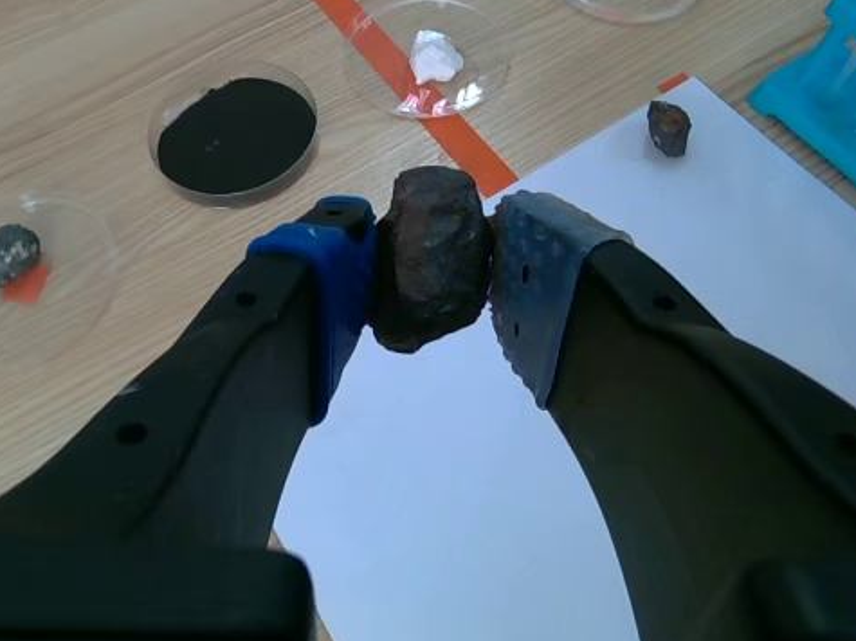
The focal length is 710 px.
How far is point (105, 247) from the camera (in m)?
0.345
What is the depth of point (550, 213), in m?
0.128
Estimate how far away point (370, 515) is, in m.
0.274
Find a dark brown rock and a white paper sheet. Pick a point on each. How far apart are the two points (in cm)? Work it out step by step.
Dark brown rock: pixel (433, 269), depth ≈ 13.6 cm
White paper sheet: pixel (442, 517), depth ≈ 27.2 cm
Gap across the image ≈ 10.5 cm
Depth gap = 27.2 − 13.6 = 13.6 cm
Total distance = √(gap across the image² + depth gap²) = √(10.5² + 13.6²) = 17.2 cm
